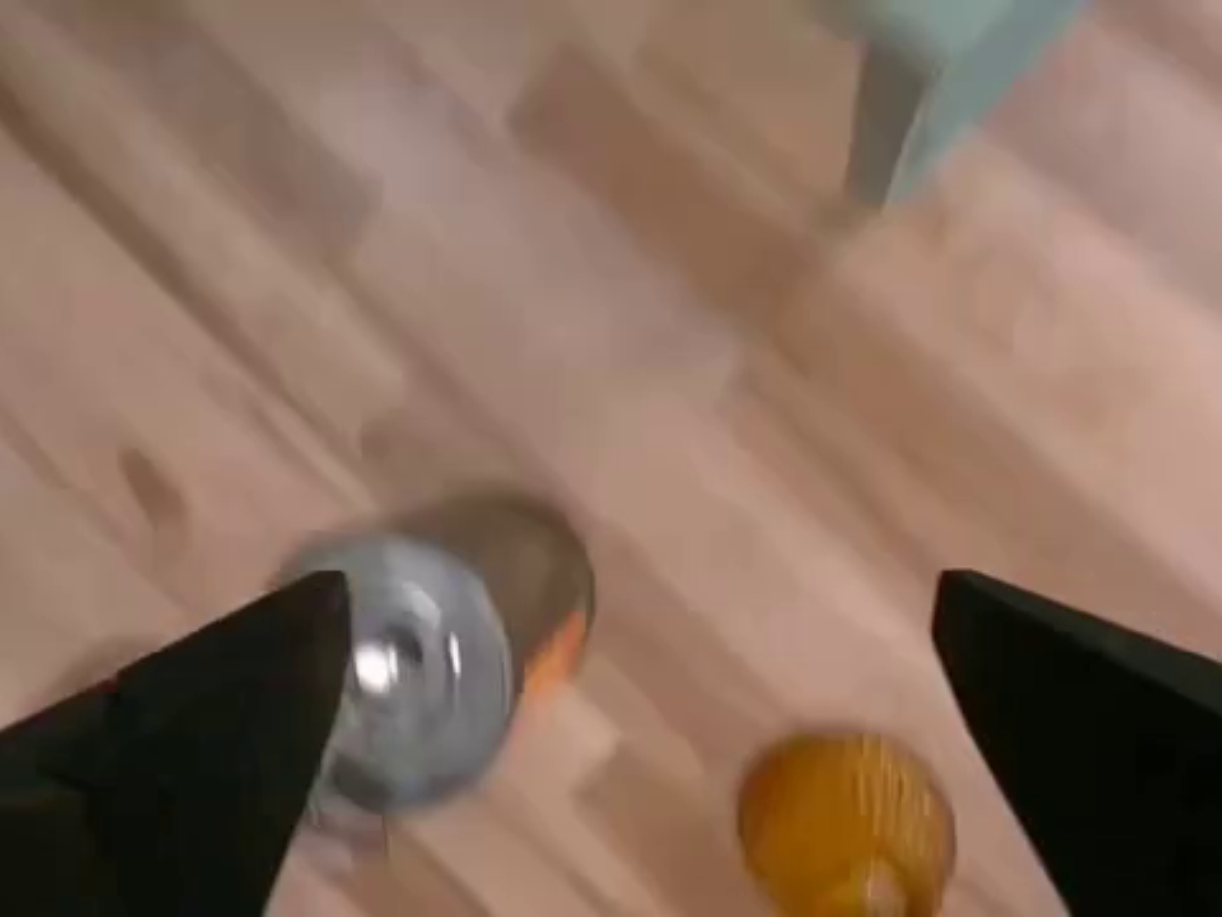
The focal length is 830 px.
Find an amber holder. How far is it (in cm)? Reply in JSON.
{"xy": [846, 821], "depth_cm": 24.9}
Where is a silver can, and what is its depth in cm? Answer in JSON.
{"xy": [418, 648], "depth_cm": 20.4}
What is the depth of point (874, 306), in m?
0.257
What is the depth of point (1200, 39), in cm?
23.1
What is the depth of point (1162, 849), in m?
0.072
